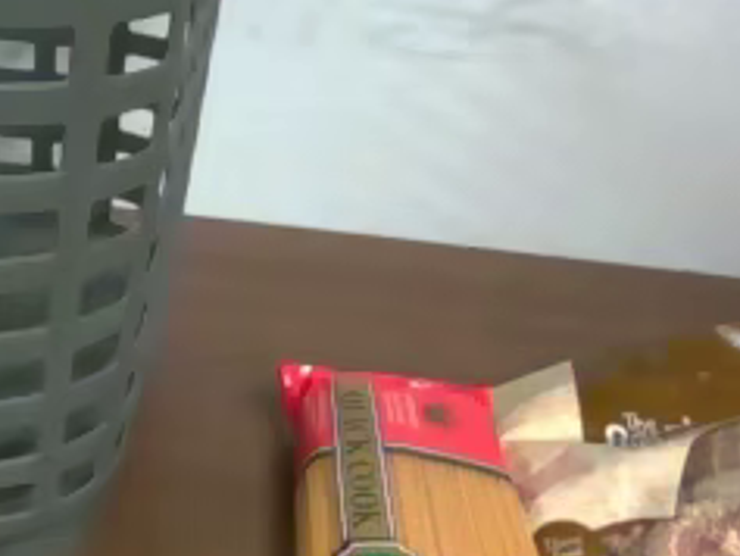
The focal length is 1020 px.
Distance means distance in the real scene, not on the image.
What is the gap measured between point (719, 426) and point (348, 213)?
0.894 feet

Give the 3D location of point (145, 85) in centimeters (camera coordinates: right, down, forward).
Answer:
(-5.3, -4.5, 23.4)

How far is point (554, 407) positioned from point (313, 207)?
227 millimetres

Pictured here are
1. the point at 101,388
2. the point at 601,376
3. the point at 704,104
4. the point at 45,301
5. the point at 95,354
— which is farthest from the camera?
the point at 704,104

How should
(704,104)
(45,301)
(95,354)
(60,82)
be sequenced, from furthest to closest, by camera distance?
(704,104) → (95,354) → (45,301) → (60,82)

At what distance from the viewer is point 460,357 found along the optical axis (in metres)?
0.517

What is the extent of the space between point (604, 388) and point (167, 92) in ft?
0.908

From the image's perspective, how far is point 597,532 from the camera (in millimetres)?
386

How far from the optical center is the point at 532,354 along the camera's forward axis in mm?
533

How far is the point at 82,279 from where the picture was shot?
0.816ft

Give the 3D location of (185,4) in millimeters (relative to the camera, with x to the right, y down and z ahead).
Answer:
(-43, -63, 233)

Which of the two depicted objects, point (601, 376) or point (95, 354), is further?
point (601, 376)

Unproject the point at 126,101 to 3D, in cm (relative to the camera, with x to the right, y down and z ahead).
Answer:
(-5.6, -4.1, 22.9)

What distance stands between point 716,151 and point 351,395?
1.032 feet

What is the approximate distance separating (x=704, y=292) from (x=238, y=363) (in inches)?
11.72

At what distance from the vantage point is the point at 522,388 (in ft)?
1.543

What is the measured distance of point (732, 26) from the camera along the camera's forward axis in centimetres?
58.7

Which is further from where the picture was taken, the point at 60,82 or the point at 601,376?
the point at 601,376

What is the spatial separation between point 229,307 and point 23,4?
1.107 feet

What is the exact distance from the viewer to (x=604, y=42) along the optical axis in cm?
58.7

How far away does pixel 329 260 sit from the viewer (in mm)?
590

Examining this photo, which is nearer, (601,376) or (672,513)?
(672,513)

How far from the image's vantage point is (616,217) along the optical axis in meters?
0.639
